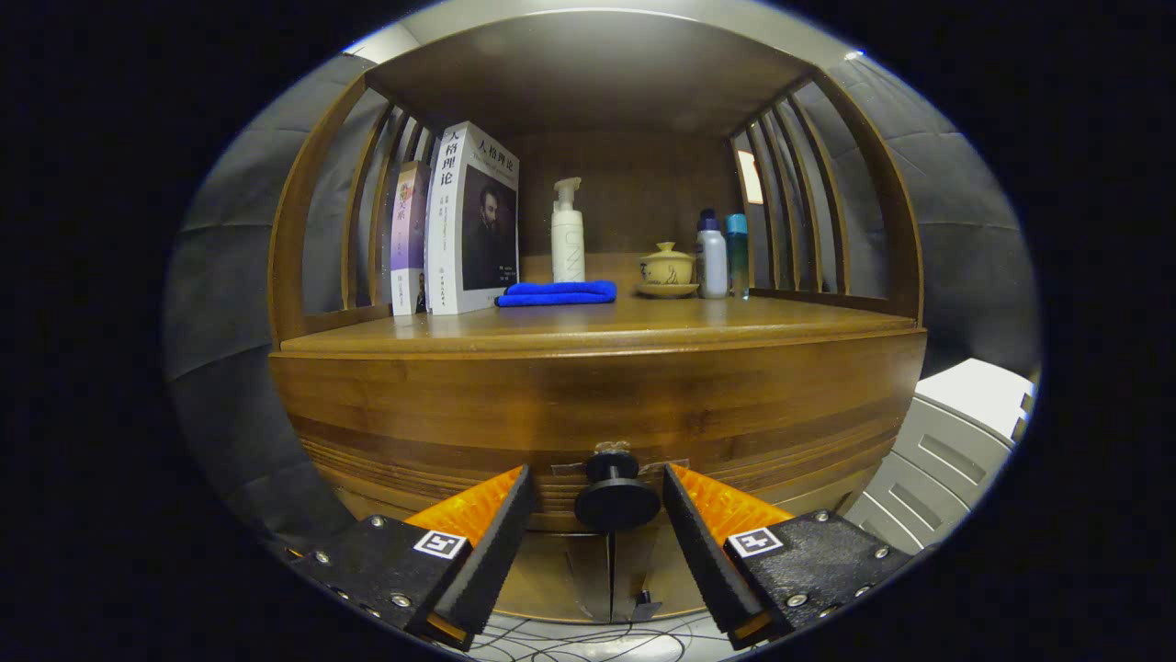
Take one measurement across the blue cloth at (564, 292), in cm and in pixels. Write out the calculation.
Real size ≈ 13.7 cm
Opposite edges: (500, 295), (615, 291)
Size in pixels = √((615 − 500)² + (295 − 291)²) = 115 px
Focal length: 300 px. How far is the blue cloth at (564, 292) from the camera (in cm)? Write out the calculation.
Depth = focal length × real size ÷ size in pixels = 300 × 13.7 ÷ 115 = 35.7 cm
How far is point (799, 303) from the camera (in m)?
0.29
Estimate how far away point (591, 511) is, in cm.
10.8
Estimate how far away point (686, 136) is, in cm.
43.2
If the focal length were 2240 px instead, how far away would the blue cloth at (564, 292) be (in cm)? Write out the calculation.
Depth = focal length × real size ÷ size in pixels = 2240 × 13.7 ÷ 115 = 266.9 cm
